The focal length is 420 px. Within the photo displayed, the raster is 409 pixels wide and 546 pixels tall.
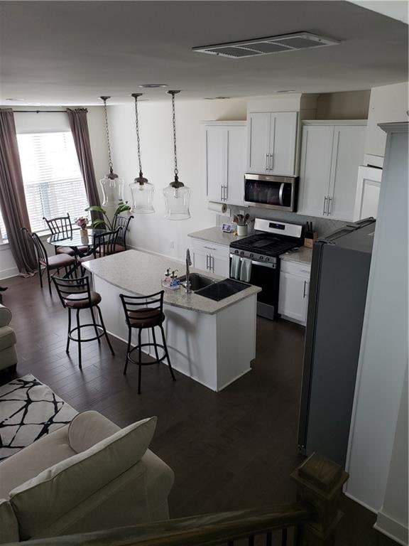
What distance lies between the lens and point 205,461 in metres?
3.37

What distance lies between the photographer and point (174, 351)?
15.2 feet

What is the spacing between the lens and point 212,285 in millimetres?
4547

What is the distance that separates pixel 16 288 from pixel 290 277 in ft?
15.2

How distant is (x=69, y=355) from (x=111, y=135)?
5102 millimetres

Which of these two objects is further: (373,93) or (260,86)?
(373,93)

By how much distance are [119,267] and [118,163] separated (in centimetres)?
400

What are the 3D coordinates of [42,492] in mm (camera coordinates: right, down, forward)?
(-801, 1086, 2078)

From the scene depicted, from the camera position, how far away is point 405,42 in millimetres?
1493

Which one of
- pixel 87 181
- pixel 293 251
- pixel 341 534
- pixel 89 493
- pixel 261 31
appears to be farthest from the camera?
pixel 87 181

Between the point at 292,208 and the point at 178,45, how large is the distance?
429 cm

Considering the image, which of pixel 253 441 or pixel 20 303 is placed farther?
pixel 20 303

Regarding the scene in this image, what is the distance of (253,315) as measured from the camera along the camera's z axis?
451 cm

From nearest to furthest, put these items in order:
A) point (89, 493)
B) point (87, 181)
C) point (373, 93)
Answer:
point (89, 493) → point (373, 93) → point (87, 181)

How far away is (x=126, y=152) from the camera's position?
27.1ft

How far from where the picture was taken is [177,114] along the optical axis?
7.17 m

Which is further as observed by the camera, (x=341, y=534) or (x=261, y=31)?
(x=341, y=534)

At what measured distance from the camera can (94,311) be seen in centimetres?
573

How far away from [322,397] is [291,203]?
2.97 meters

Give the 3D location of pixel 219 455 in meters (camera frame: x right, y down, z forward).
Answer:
(0.12, 1.49, 3.43)

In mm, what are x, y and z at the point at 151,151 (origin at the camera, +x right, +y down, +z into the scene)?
(-983, -2249, 7789)

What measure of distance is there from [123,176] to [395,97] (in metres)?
5.89

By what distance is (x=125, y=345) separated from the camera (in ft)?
16.9
